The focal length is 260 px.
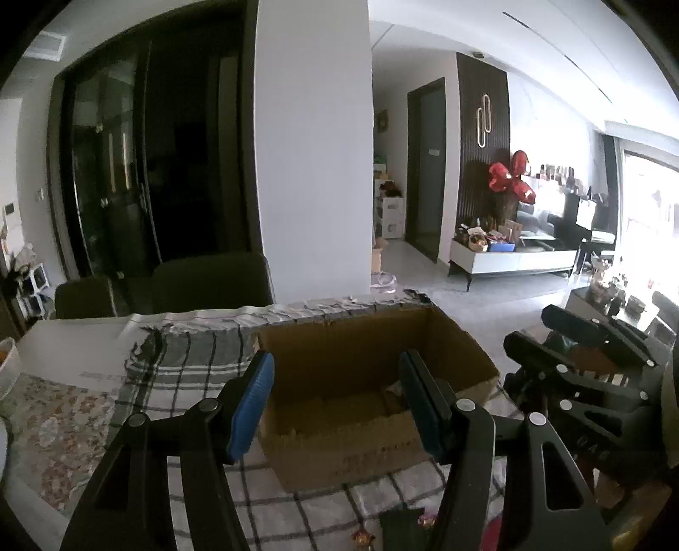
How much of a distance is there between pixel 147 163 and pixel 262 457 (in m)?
1.576

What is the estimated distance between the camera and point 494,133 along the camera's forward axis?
1835 mm

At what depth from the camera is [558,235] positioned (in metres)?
2.403

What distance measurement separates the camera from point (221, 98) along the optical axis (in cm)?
105.4

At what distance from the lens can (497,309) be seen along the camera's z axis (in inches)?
73.14

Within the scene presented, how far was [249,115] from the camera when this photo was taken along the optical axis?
990 millimetres

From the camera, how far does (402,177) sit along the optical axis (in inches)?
127.63

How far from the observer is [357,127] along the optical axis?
43.89 inches

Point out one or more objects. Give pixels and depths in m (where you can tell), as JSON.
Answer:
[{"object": "checked cloth", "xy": [187, 373], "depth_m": 0.402}, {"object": "open cardboard box", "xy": [352, 449], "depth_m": 0.193}, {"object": "floral mat", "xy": [55, 420]}]

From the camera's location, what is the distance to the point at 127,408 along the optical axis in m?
0.305

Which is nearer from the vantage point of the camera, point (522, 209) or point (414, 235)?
point (522, 209)

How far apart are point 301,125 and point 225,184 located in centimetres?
53.7

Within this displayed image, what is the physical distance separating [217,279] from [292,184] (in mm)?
738

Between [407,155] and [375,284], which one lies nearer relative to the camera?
[375,284]

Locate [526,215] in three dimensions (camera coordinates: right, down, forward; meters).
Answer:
(2.084, -0.806, 2.240)

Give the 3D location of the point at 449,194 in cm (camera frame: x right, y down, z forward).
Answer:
(110.1, -91.9, 227.2)

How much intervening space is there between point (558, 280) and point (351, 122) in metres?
2.990

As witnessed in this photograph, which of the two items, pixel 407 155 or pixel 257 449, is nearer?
pixel 257 449
